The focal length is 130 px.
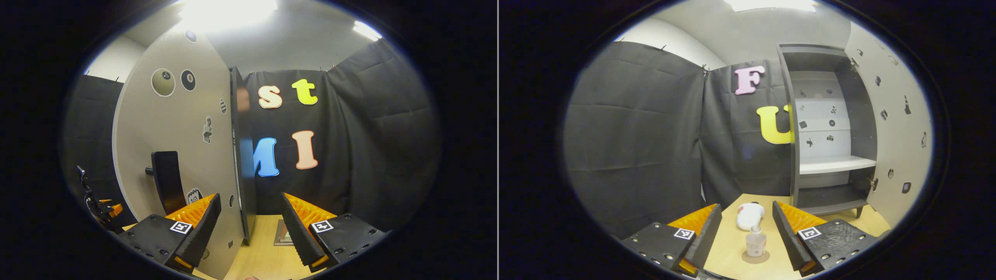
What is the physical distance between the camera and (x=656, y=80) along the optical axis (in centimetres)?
68.5

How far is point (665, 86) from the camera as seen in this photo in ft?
2.531

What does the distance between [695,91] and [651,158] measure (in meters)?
0.856

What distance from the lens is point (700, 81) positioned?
119.2cm

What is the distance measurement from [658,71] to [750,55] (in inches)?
97.48

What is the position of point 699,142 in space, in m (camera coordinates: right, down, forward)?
(-0.423, 0.006, 1.053)

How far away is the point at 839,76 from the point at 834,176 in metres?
0.729

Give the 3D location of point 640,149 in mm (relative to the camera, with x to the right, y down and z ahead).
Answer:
(-671, 51, 564)

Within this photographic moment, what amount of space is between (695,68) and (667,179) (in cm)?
135.5

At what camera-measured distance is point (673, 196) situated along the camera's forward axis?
693mm

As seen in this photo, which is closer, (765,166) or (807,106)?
(807,106)

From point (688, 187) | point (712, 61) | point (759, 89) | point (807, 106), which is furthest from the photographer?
point (712, 61)

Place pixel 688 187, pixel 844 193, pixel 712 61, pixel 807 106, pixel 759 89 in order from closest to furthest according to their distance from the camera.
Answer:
pixel 844 193 < pixel 807 106 < pixel 688 187 < pixel 759 89 < pixel 712 61

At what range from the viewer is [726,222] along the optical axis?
0.500 metres

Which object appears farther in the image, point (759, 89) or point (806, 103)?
point (759, 89)

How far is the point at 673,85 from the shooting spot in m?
0.849

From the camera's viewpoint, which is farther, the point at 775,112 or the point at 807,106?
the point at 775,112

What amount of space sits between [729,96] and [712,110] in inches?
8.21

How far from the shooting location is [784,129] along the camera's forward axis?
0.858 m

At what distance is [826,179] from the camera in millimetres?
592

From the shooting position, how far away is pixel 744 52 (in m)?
2.213

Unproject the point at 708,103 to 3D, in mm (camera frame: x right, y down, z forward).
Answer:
(-368, -425, 1097)

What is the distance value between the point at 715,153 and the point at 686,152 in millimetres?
233
